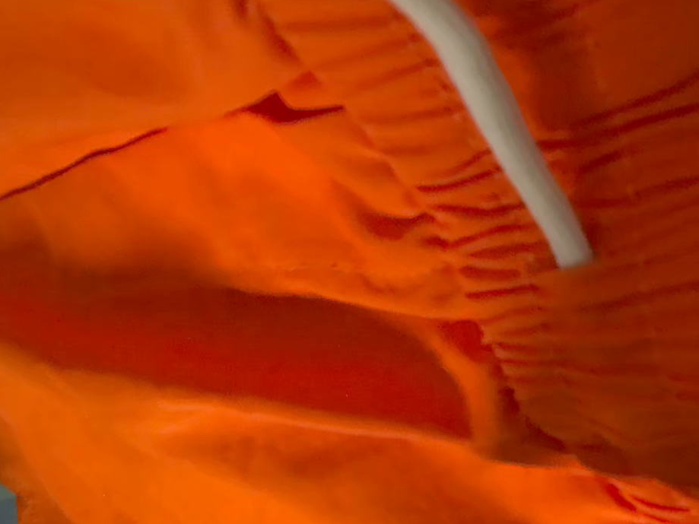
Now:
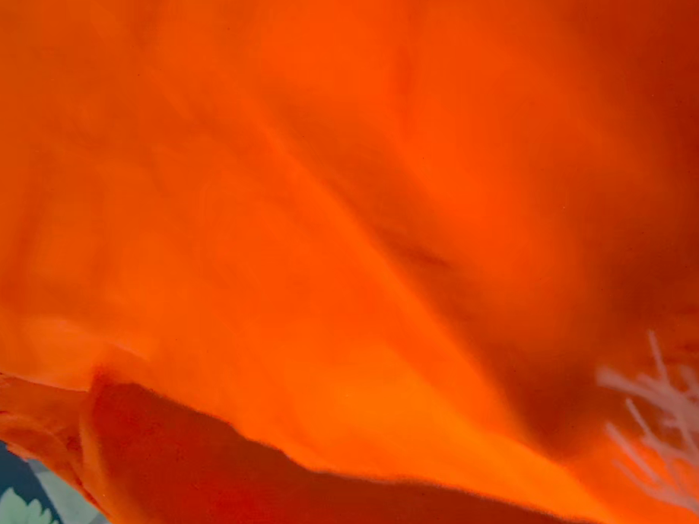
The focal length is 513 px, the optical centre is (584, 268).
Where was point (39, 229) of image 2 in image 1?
out of view
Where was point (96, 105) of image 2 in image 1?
out of view
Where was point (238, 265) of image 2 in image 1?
out of view
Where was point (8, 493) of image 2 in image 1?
out of view
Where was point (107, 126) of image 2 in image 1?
out of view
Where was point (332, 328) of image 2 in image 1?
out of view
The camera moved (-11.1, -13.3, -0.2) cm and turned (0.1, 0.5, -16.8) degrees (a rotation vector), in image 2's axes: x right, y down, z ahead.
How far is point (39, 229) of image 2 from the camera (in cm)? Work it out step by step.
Match in image 1: out of view, so can't triangulate
Depth by eye ≈ 15.7 cm
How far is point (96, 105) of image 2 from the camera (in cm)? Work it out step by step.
Match in image 1: out of view, so can't triangulate
Depth by eye ≈ 12.5 cm
